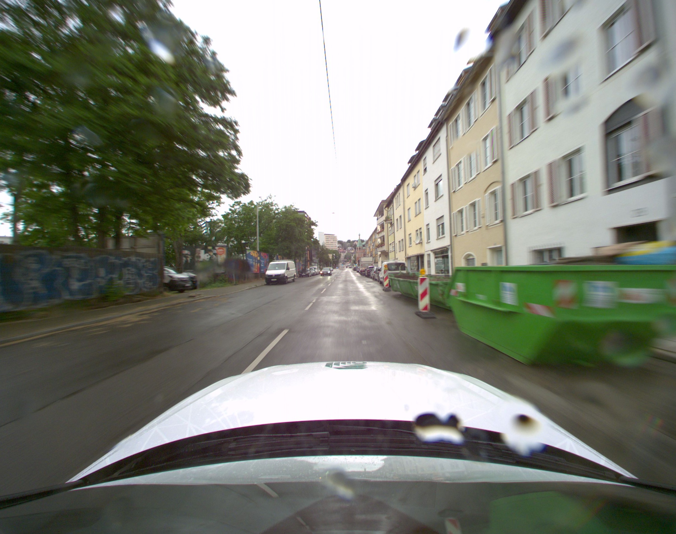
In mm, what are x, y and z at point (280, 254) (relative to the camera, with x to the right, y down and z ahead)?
(-10161, -1802, 41239)

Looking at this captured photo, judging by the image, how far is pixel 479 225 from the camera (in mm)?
14890

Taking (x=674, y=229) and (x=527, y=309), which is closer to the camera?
(x=527, y=309)

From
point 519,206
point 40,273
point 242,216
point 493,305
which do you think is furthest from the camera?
point 242,216

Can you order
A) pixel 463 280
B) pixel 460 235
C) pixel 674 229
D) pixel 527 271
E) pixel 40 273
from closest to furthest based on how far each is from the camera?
pixel 527 271 < pixel 463 280 < pixel 674 229 < pixel 40 273 < pixel 460 235

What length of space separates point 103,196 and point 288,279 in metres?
17.3

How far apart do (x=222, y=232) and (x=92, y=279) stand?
3932 centimetres

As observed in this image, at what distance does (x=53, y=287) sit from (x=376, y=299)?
11.9 metres

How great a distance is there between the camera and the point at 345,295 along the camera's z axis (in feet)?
41.6

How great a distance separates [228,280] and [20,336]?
1713 cm

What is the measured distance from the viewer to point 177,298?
1236cm

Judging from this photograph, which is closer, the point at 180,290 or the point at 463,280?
the point at 463,280

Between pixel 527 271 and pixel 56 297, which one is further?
pixel 56 297

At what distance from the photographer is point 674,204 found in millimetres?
6052

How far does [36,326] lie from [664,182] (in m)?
16.2

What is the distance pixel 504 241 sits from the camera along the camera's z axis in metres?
12.6

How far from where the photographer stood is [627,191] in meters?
7.06

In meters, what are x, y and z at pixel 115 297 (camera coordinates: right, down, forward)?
(-10.03, 1.39, 11.19)

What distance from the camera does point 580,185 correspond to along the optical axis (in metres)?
8.73

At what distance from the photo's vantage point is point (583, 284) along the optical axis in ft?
10.8

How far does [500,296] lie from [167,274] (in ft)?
59.9

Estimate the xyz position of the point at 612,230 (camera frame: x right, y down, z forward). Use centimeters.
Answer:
(798, -101, 748)

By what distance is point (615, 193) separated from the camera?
24.2 feet
